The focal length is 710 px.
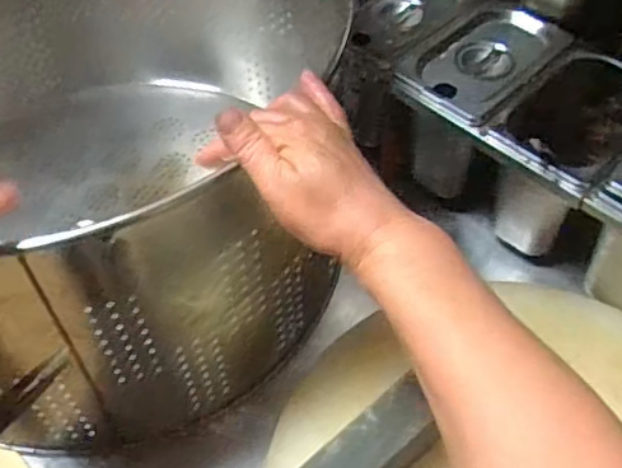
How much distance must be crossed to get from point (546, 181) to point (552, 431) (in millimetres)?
351

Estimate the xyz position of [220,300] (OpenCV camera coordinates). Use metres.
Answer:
(-0.065, 0.048, 0.512)

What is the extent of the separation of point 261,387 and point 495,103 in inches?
13.43

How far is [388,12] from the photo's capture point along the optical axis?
0.747m

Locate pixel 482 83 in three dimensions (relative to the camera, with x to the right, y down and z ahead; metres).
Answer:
(0.165, -0.145, 0.678)

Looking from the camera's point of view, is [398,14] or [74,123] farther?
[74,123]

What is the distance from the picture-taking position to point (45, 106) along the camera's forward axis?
0.893 meters

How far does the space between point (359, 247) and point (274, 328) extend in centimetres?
26.3

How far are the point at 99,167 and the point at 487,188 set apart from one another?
1.471ft

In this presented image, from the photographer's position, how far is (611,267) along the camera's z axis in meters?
0.655

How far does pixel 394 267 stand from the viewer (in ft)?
1.160

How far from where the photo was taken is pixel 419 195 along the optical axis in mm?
764

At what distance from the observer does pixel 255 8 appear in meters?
0.753

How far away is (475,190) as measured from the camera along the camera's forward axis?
0.731 meters

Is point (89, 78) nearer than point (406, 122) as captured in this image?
No

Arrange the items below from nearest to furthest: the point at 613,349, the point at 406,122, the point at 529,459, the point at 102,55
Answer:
the point at 529,459
the point at 613,349
the point at 406,122
the point at 102,55

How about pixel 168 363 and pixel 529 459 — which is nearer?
pixel 529 459

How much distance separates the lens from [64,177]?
833mm

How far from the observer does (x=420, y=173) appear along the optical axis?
753 millimetres

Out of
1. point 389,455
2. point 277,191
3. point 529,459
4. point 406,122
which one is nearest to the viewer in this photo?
point 529,459

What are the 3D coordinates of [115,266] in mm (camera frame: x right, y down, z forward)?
(-151, 25, 549)

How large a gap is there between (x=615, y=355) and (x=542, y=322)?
0.223ft

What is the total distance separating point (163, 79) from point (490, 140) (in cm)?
46.2
